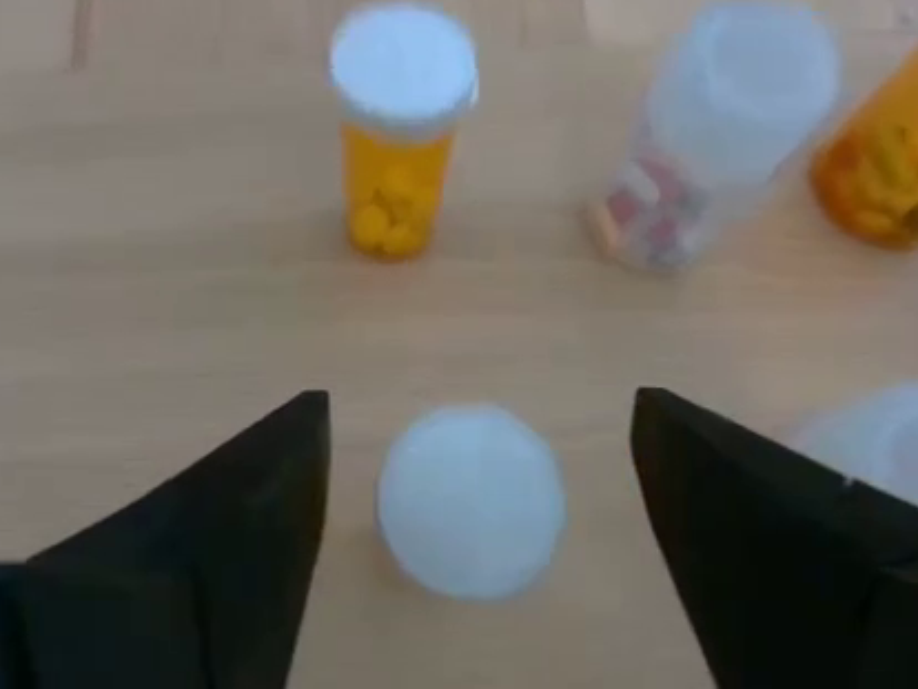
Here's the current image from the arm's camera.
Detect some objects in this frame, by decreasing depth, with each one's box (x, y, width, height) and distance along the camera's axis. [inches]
1. white bottle cap: [330, 0, 149, 137], 5.0 in
2. orange pill bottle: [330, 0, 147, 261], 5.0 in
3. white bottle cap: [377, 405, 188, 195], 3.8 in

